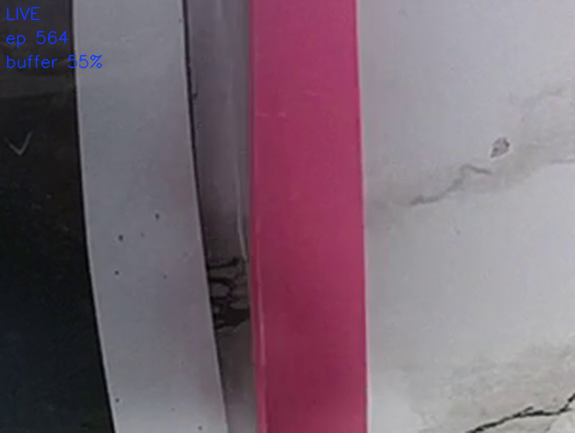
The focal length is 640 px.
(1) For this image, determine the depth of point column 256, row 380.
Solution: 13.8 cm.
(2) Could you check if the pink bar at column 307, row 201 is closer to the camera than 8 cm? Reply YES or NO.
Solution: NO.
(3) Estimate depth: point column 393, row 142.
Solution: 15.1 cm.
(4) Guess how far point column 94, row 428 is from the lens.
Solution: 13.3 cm.
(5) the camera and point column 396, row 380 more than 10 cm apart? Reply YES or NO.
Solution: YES.
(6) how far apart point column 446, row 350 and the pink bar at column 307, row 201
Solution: 5.2 cm.
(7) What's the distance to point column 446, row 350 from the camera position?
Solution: 15.1 cm.
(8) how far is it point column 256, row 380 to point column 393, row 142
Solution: 6.4 cm.
